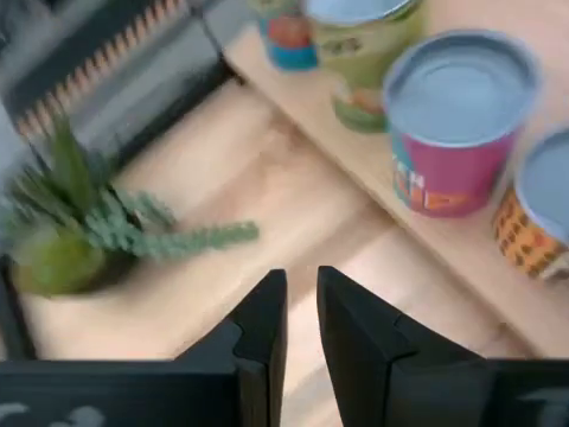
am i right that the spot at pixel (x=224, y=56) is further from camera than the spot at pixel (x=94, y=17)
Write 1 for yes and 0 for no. 0
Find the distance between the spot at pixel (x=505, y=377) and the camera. ~4 centimeters
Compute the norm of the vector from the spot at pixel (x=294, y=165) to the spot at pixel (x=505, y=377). ~31 centimeters
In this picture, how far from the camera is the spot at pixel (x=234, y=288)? ~31 centimeters
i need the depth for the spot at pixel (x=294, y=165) ~34 centimeters
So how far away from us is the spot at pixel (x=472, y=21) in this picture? ~29 centimeters
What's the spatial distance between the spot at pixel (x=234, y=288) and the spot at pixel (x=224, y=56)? ~22 centimeters
